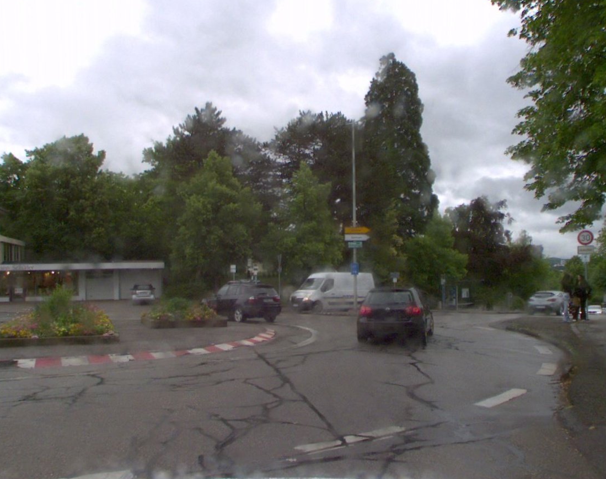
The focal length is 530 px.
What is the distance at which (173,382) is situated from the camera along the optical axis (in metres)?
8.28

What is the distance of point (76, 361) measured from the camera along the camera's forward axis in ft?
34.0

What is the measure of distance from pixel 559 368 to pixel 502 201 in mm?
52340

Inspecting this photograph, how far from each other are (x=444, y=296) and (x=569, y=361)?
41315mm

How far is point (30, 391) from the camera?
7.47 meters

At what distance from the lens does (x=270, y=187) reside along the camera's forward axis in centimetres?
5182

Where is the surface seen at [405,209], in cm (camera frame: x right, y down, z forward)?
(1017, -292, 5565)

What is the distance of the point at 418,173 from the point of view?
6003 cm

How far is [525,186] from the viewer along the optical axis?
16215 millimetres

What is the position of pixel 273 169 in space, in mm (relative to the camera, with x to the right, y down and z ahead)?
(-3019, -6561, 52237)

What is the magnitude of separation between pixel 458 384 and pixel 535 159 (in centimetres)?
909

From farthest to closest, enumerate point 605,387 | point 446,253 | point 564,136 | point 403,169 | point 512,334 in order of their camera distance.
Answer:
1. point 403,169
2. point 446,253
3. point 512,334
4. point 564,136
5. point 605,387

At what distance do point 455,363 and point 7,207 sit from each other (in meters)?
60.5

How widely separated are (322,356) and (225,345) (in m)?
2.76

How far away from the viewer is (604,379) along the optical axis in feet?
25.8

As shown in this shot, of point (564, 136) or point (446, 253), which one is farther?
point (446, 253)

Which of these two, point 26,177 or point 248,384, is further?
point 26,177

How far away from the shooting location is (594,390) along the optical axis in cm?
702

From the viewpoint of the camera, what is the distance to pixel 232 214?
36202 millimetres

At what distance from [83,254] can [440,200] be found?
39837 millimetres

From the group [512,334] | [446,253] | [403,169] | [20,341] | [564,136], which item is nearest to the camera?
[20,341]

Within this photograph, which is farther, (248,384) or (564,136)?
(564,136)

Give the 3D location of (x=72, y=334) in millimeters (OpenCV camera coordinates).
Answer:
(-5589, 2247, 12384)
